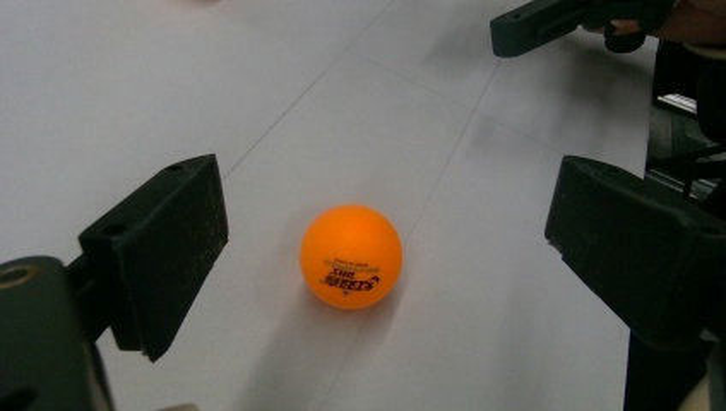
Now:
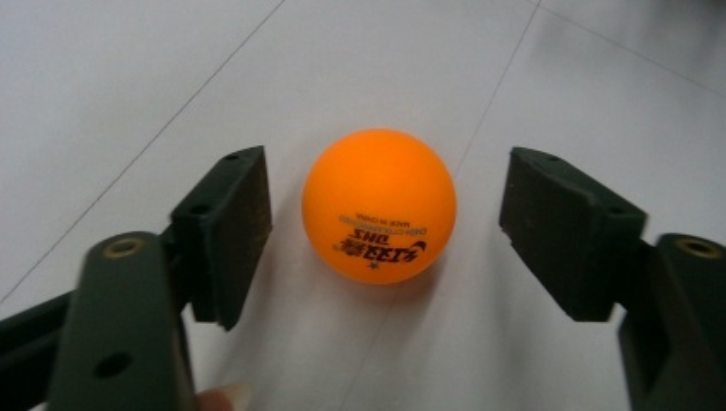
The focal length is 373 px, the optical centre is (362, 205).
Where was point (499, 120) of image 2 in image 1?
[443, 195]
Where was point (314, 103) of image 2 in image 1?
[309, 184]
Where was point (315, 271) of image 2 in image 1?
[308, 303]
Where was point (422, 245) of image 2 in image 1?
[376, 279]
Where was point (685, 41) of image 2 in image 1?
[583, 137]
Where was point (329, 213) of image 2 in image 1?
[317, 258]
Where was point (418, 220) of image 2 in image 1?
[373, 262]
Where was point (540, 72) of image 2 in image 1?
[475, 160]
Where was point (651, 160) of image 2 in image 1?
hidden
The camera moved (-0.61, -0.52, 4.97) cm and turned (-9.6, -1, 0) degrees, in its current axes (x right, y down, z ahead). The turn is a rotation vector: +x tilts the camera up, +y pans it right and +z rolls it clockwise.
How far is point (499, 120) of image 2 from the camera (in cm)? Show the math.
In image 1: (443, 195)
Lens distortion: small
Corrected for the turn = (443, 195) rotated by (9.6, 1, 0) degrees = (451, 131)
Shift in x = 451 − 499 = -48 px
Pixels from centre = 451 − 362 = 89 px
Depth = (focal length × move right − pixels from centre × move ahead) ÷ shift = (373 × (-0.61) − 89 × 4.97) ÷ (-48) = (-227.53 − 442.33) ÷ (-48) = -669.86 ÷ (-48) = 14.0 cm
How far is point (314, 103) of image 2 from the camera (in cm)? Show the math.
In image 1: (309, 184)
Lens distortion: small
Corrected for the turn = (309, 184) rotated by (9.6, 1, 0) degrees = (314, 120)
Shift in y = 120 − 103 = 17 px
Pixels from centre = 120 − 205 = -85 px
Depth = (focal length × move down − pixels from centre × move ahead) ÷ shift = (373 × (-0.52) − (-85) × 4.97) ÷ 17 = (-193.96 − (-422.45)) ÷ 17 = 228.49 ÷ 17 = 13.4 cm
